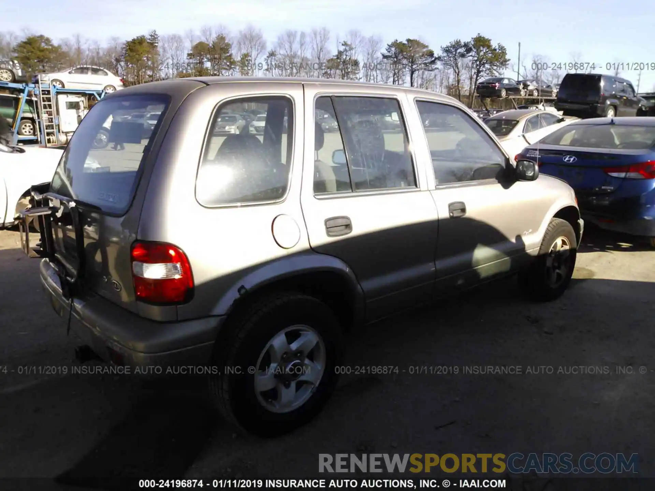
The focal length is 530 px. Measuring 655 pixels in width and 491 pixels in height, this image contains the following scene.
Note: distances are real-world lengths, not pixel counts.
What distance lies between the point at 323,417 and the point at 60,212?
6.16 ft

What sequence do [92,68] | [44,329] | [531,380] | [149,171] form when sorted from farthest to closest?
[92,68]
[44,329]
[531,380]
[149,171]

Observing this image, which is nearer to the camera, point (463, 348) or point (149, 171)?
point (149, 171)

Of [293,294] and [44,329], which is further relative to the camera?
[44,329]

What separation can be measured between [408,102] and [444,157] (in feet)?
1.53

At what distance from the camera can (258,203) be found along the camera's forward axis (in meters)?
2.68

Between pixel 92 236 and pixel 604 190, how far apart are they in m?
5.55

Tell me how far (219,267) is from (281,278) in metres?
0.35

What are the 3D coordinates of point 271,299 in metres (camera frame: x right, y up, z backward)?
(-0.29, -0.28, -2.73)

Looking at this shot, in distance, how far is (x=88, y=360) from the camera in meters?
3.13

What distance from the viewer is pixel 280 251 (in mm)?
2709

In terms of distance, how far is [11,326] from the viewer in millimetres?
4332

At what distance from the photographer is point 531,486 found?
264cm

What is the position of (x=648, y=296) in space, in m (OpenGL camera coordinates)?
(3.08, -0.49, -5.10)

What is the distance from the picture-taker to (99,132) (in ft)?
10.3

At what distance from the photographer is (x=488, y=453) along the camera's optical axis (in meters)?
2.85

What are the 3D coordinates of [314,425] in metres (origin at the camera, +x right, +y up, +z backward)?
(-0.07, -1.04, -3.07)

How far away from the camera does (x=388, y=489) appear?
2629mm

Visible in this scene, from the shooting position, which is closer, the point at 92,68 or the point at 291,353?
the point at 291,353

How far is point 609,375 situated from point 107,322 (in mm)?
3241

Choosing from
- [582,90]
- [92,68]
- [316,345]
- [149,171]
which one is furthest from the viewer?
[92,68]

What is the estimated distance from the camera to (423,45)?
142 ft

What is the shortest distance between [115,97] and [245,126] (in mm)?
973
